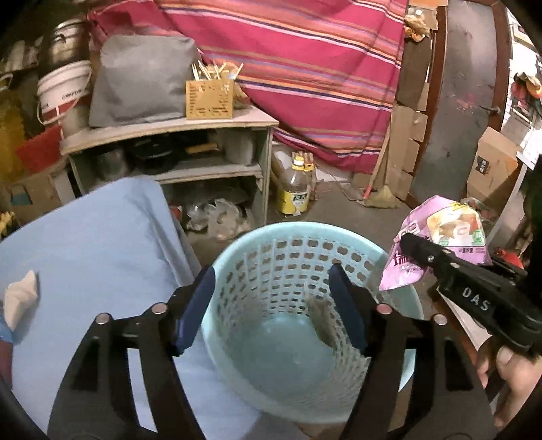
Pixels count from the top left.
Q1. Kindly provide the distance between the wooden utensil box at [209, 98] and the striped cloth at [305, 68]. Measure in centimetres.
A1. 58.4

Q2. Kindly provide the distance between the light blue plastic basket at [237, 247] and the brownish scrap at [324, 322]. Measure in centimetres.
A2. 25.1

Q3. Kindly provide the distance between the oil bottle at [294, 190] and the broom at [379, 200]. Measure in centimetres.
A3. 69.9

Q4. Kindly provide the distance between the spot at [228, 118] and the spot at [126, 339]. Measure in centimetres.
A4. 65.1

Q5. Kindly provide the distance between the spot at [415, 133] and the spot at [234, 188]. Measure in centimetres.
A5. 132.9

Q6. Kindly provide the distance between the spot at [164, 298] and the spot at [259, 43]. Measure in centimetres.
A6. 100.4

